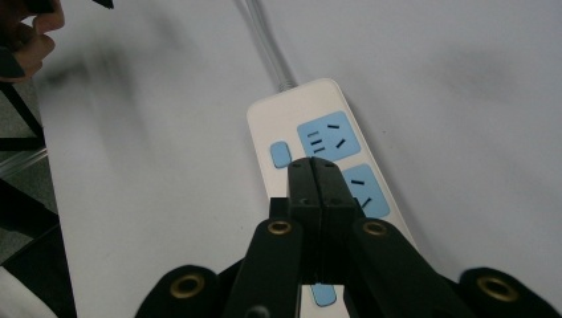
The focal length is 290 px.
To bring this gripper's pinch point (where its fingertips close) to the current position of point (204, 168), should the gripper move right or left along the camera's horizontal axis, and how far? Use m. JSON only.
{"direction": "left", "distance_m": 0.070}

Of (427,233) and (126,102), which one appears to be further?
(126,102)

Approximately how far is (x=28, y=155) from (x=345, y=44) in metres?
1.480

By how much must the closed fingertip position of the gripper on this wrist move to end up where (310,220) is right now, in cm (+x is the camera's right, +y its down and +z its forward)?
(-0.1, 1.0, -3.7)

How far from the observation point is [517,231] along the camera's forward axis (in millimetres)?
171

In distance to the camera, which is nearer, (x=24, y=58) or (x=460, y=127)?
(x=460, y=127)

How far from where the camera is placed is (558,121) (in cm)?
19.2

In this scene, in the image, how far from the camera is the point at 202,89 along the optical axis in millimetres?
272

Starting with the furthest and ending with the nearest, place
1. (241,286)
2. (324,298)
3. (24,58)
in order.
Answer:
(24,58)
(324,298)
(241,286)

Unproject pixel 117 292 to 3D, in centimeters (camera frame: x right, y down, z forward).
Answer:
(-11.8, 9.6, 20.6)

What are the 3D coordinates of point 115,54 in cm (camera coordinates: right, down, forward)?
(-18.5, -11.7, 32.3)

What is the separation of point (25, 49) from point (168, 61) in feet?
0.400

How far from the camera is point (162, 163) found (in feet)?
0.808

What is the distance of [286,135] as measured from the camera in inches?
7.77

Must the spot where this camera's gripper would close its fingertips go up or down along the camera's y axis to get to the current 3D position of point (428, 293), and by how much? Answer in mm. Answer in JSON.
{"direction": "down", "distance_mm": 18}

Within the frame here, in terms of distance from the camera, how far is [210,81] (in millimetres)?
274

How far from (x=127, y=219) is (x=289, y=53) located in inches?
7.89

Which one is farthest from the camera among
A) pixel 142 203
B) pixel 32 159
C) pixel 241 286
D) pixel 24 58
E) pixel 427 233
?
pixel 32 159

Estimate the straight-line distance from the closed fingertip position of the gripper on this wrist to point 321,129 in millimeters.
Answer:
88

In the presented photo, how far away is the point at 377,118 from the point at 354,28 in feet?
0.326

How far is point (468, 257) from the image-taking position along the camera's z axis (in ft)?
0.561

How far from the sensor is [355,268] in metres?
0.068

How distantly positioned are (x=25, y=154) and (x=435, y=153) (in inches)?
61.71

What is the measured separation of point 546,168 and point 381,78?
0.125 meters

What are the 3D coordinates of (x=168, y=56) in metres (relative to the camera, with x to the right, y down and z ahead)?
(-0.118, -0.108, 0.303)

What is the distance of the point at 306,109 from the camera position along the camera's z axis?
8.00 inches
